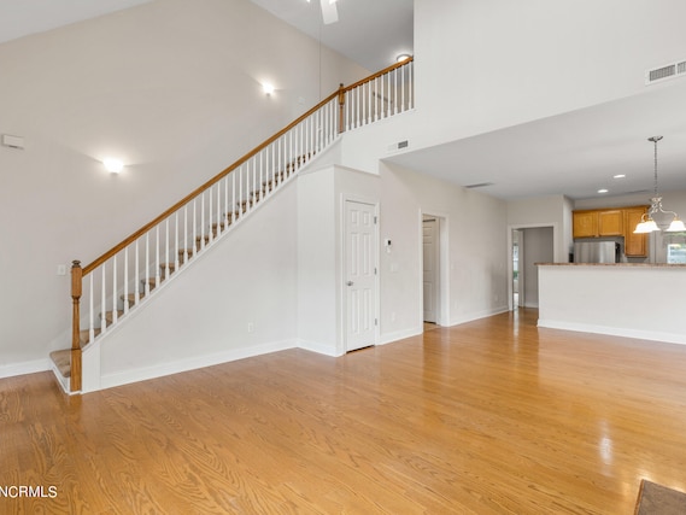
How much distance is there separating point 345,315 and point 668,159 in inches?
206

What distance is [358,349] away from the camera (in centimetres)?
521

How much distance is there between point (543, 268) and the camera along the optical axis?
711cm

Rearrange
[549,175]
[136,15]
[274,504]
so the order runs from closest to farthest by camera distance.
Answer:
[274,504] → [136,15] → [549,175]

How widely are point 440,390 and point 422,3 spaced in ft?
16.1

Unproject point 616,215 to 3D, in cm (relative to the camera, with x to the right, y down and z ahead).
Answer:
(603, -93, 821)

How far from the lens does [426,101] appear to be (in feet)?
16.1

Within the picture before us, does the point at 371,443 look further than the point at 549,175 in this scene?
No

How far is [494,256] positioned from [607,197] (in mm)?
2855

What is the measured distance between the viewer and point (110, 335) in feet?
12.0

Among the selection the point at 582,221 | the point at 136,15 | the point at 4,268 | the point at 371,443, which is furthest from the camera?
the point at 582,221

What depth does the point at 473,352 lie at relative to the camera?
5060 mm

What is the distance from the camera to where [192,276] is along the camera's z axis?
13.9ft

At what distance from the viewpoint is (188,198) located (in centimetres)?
420

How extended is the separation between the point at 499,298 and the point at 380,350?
16.0 feet

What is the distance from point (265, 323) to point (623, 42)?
16.2ft

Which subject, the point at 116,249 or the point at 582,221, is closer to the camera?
the point at 116,249

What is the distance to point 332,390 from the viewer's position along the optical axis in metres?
3.60

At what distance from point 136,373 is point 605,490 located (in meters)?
4.03

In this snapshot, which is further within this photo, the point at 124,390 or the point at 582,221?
the point at 582,221

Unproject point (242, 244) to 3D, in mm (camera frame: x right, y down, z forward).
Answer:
(-1299, -171, 4715)

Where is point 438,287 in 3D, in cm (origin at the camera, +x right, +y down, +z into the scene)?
(185, 59, 718)

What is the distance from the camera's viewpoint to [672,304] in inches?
227
